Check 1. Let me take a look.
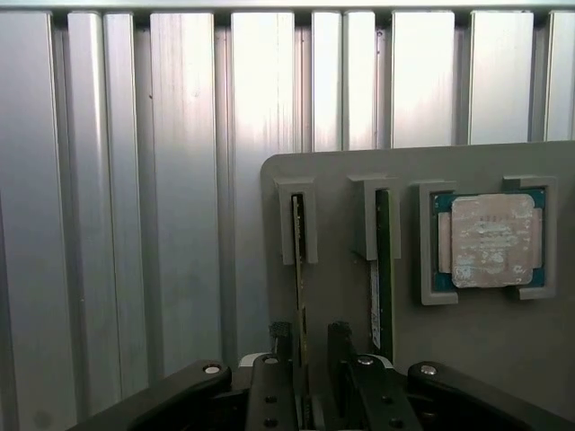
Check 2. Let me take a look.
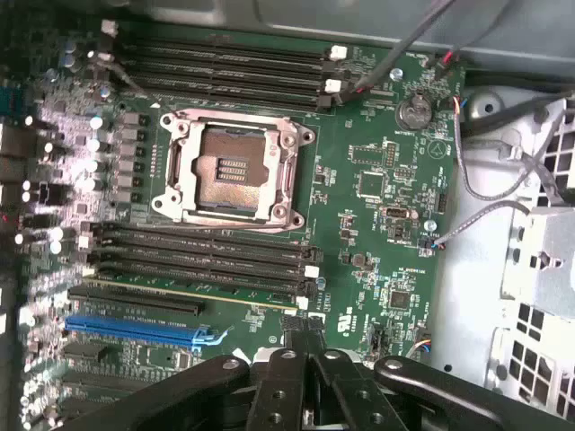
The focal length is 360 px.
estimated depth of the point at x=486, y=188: 24.3 centimetres
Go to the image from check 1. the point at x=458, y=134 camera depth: 17.7 centimetres
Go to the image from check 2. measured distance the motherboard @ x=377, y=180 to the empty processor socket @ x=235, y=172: 9.8 centimetres
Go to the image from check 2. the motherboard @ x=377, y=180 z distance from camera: 24.2 centimetres
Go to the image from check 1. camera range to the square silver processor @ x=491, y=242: 16.0 centimetres
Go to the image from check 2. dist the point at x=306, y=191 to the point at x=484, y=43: 14.7 centimetres
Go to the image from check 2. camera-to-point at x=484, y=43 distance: 22.2 centimetres
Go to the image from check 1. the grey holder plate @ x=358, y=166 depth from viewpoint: 17.0 centimetres
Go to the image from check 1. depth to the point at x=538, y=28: 17.7 centimetres
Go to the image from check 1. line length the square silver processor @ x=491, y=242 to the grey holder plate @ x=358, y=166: 6.9 centimetres
